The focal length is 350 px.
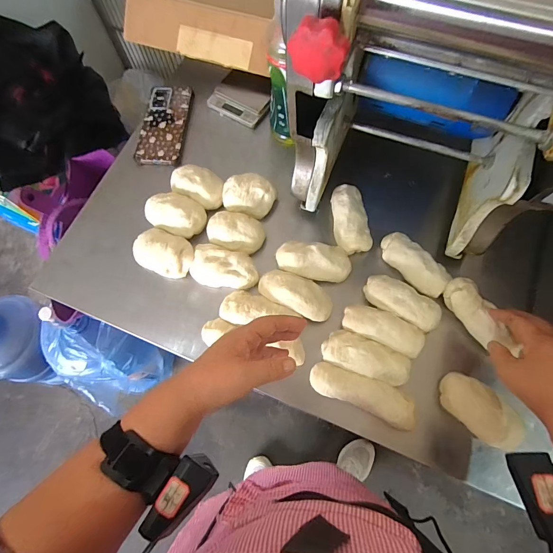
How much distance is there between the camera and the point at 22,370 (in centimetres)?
100.4

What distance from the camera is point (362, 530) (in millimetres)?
306

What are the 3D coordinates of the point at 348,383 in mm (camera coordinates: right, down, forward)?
(92, 137, 447)

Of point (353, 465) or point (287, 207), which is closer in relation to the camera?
point (287, 207)

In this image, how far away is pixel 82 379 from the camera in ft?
3.32

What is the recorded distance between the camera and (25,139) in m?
0.73

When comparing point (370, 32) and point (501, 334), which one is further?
point (501, 334)

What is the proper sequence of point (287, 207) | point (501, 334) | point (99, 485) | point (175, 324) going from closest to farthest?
point (99, 485)
point (501, 334)
point (175, 324)
point (287, 207)

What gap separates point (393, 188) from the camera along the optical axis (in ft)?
1.98

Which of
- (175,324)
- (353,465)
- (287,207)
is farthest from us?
(353,465)

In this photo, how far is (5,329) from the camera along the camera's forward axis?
98.2cm

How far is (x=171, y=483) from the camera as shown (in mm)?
296

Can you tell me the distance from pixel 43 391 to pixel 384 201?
1.32 metres

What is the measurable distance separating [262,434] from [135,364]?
0.47 m

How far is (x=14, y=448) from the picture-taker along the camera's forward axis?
125.5 centimetres

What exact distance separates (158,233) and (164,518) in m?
0.37

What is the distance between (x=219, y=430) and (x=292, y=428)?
9.53 inches

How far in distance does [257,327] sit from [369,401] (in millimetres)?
195

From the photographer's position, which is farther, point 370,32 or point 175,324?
point 175,324

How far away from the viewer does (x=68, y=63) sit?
0.78 m

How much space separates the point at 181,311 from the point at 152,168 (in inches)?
10.85

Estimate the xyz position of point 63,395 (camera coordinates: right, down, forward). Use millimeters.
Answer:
(-773, 433, 1270)

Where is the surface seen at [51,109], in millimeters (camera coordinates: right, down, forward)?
(-484, -359, 753)
